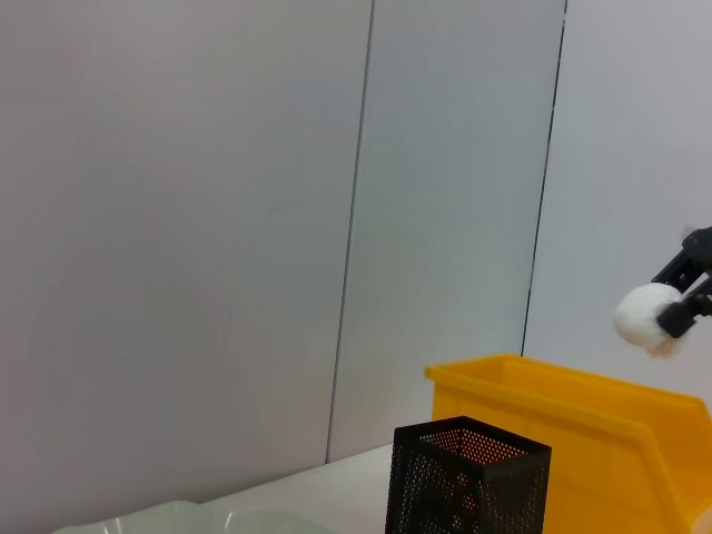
Query: the depth at pixel (203,79)? Roughly is fine. Say it as you would aloud.
Result: Fifty-one centimetres.
Query: Tell me if pixel (539,310) is nearer to the camera than 60 centimetres. Reply YES or NO.
Result: NO.
Query: How much extra depth does pixel (359,178) have over pixel (147,267)? Roughly is fine. Say it as you would aloud.
Result: Sixteen centimetres.
Query: Where along the depth axis is pixel (373,42), counting from the camera? Roughly is fine. Say it as you would aloud.
Result: Sixty-four centimetres.
